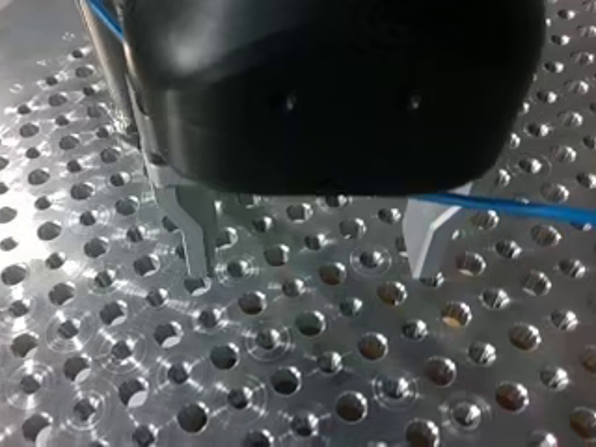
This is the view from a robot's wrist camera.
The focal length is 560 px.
Which one is more distant from the lens: the spot at pixel (13,239) or the spot at pixel (364,339)?
Answer: The spot at pixel (13,239)
Quick one: depth of the spot at pixel (505,332)?
Answer: Approx. 17 cm
Depth reading at the spot at pixel (92,162)?
Answer: Approx. 22 cm
Depth difference? the spot at pixel (34,172) vs. the spot at pixel (62,339).
Answer: Approx. 4 cm
What's the depth to the spot at pixel (554,233)?
Answer: Approx. 19 cm
What is the Euclidean distance between the spot at pixel (92,162) and the spot at pixel (505,332)?
Answer: Approx. 16 cm
